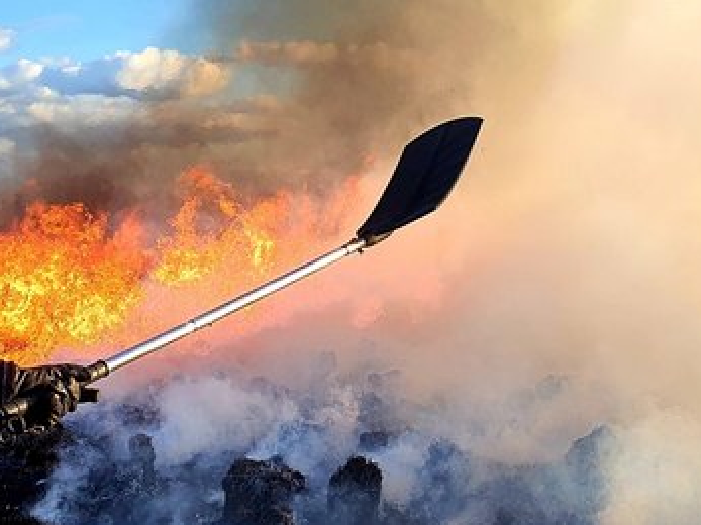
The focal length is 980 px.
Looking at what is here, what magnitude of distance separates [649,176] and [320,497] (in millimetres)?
7141

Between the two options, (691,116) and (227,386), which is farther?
(691,116)

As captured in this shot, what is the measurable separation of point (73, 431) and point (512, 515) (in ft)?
13.6

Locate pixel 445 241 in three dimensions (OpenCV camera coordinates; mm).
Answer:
(1274, -283, 13910)

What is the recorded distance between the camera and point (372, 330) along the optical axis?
1329 cm

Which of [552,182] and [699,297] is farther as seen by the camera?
[552,182]

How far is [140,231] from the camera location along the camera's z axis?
13558 millimetres

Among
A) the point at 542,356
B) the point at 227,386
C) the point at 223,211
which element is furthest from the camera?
the point at 223,211

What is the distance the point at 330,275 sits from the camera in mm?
13561

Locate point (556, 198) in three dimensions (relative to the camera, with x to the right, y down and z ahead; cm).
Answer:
(264, -82, 1333)

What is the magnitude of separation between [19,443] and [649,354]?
6.40m

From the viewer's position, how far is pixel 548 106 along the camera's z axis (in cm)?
1387

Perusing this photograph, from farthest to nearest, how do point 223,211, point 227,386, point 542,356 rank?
point 223,211 > point 542,356 > point 227,386

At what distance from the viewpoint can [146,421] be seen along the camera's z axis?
8978mm

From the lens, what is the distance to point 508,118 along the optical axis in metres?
14.2

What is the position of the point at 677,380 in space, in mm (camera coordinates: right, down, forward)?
(3095, 1146, 9879)

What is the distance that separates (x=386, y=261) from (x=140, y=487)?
23.4 ft

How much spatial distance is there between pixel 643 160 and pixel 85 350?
7197 mm

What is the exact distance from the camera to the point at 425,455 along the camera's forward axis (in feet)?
27.0

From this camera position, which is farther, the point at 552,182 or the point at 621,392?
the point at 552,182

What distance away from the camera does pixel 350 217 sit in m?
13.9

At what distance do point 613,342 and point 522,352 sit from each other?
46.3 inches

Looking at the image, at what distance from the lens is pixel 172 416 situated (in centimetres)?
896
